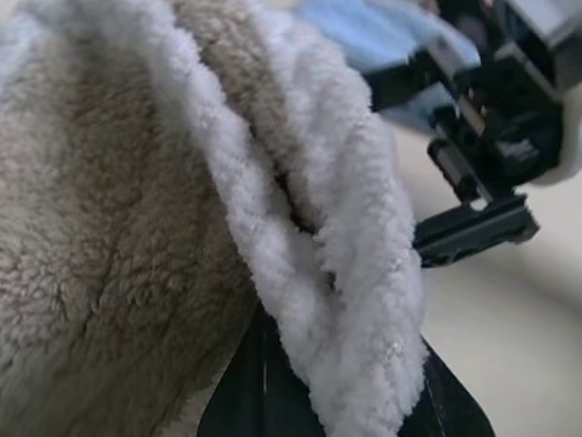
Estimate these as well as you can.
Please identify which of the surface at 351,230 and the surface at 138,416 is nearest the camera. The surface at 351,230
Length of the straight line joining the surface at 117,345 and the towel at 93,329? 5 millimeters
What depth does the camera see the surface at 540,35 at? 197 millimeters
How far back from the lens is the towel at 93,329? 86 millimeters
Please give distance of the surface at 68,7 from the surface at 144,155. 27 millimeters
